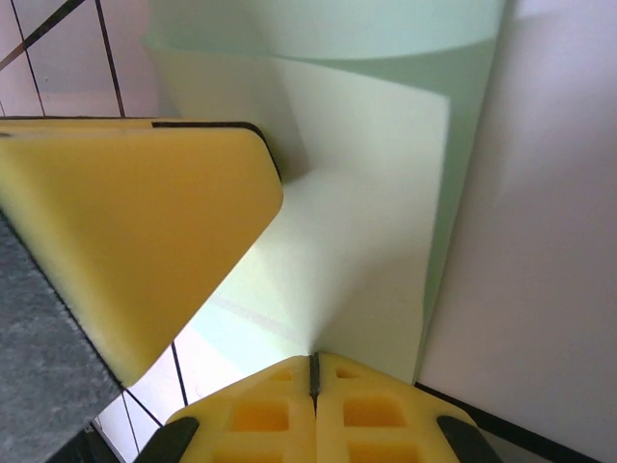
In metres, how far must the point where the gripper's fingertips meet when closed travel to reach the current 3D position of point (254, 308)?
0.027

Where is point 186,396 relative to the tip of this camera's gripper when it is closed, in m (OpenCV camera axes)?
(-0.056, 0.037, 0.075)

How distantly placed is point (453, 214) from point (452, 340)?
0.075ft

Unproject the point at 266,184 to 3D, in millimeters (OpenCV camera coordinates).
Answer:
(-8, -10, 72)

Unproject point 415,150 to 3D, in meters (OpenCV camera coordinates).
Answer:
(0.018, -0.014, 0.062)

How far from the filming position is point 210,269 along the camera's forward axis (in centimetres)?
6.1

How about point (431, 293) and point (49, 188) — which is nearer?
point (49, 188)

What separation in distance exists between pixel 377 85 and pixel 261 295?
0.063 metres

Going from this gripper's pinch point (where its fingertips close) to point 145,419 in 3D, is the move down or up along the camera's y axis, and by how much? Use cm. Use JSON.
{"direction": "down", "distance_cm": 7.7}

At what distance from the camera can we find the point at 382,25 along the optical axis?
60mm

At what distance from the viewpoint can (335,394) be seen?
0.230 ft

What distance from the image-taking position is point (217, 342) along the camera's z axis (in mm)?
131

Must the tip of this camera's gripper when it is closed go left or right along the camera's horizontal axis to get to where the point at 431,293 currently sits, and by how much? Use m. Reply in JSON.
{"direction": "right", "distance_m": 0.020}

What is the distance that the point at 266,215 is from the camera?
0.071 metres

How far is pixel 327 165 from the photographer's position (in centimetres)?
7.6

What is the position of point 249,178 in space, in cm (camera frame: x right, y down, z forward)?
(-1.1, -1.0, 6.8)

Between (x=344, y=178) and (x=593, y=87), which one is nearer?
(x=593, y=87)

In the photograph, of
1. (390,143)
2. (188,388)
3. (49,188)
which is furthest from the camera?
(188,388)

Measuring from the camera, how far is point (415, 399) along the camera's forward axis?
0.221 ft

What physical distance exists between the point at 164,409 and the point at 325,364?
0.152m

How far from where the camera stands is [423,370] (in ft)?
0.240

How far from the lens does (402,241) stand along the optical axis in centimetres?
6.9

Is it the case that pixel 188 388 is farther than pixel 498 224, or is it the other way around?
pixel 188 388

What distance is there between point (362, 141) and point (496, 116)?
0.023 m

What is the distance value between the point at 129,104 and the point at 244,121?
62 mm

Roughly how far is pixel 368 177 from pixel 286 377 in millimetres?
44

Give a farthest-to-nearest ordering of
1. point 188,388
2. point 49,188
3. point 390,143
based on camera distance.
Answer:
point 188,388 > point 390,143 > point 49,188
